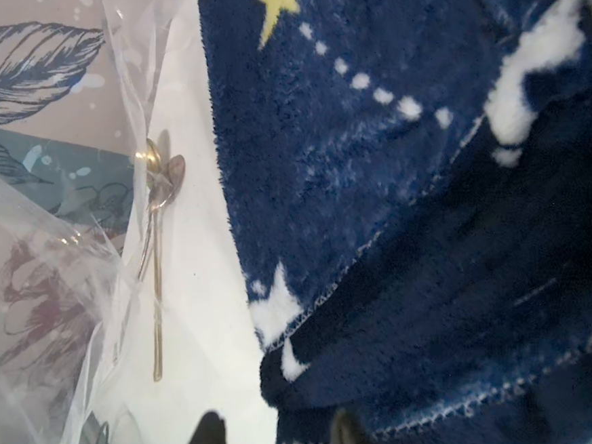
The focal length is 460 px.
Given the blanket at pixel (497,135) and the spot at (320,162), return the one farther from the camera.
spot at (320,162)
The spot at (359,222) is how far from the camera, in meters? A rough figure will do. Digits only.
0.21
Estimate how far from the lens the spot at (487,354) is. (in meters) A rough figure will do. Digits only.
0.16
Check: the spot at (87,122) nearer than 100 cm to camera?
yes
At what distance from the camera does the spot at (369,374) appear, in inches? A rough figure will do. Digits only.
8
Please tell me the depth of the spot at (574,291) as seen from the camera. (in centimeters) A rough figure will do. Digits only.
14
